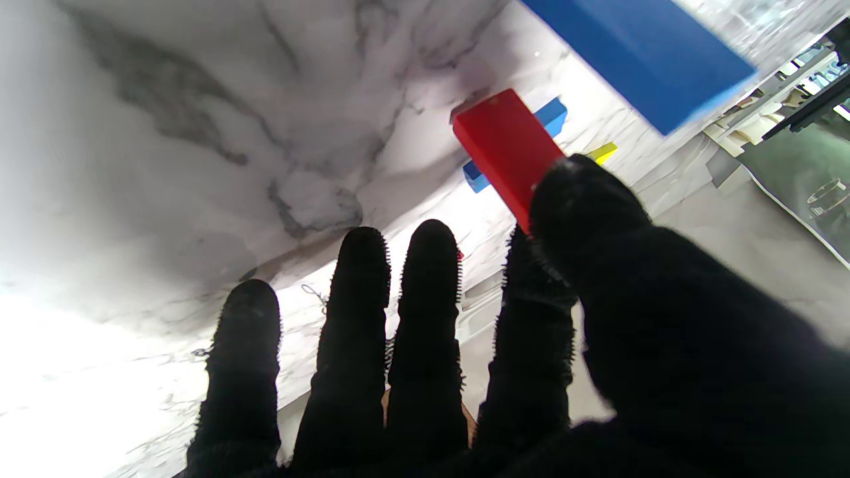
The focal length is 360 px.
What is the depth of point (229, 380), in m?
0.11
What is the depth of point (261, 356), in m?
0.12
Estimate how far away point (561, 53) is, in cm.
11.0
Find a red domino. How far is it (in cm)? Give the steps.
Location: (508, 147)
Endpoints: (484, 175), (547, 130)
Size in pixels = √((547 − 484)² + (175 − 130)²) = 77 px
Real size ≈ 2.3 cm
Distance from the camera = focal length × real size / size in pixels = 360 × 2.3 / 77 = 10.8 cm
